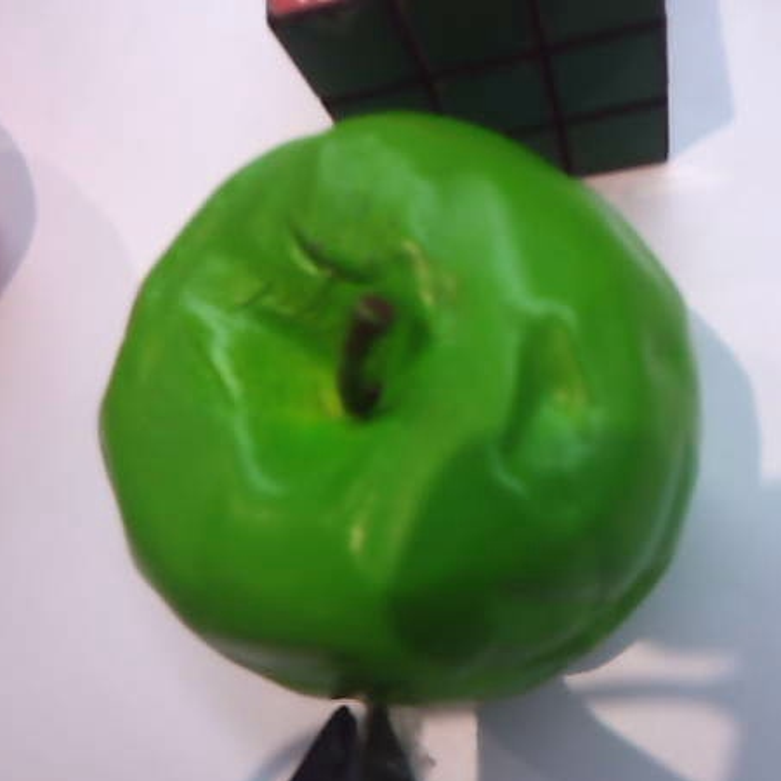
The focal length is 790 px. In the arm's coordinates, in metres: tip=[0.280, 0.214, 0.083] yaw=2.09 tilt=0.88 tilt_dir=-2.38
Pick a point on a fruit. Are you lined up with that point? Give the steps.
Fruit: at (400, 415)
Going straight down, the gripper lands at: (465, 701)
Error right in the picture ≈ 0.010 m (as if seen from straight overhead; perspective puts the point's pixel left of the landing spot)
Error up in the picture ≈ 0.032 m
Picture right, in the arm's axes = (cos(yaw), sin(yaw)) = (cos(2.09), sin(2.09)) = (-0.496, 0.868)
Picture up, in the arm's axes = (-sin(yaw), cos(yaw)) = (-0.868, -0.496)
Move = error right × picture right + error up × picture up = 0.010 × (-0.496, 0.868) + 0.032 × (-0.868, -0.496) = (-0.033, -0.007) m
Target = tip + move = (0.280, 0.214) + (-0.033, -0.007) = (0.247, 0.207) m
Length of the move = √((-0.033)² + (-0.007)²) = 0.034 m
Lined up (within 0.02 m)? 0.034 ≥ 0.02, so no
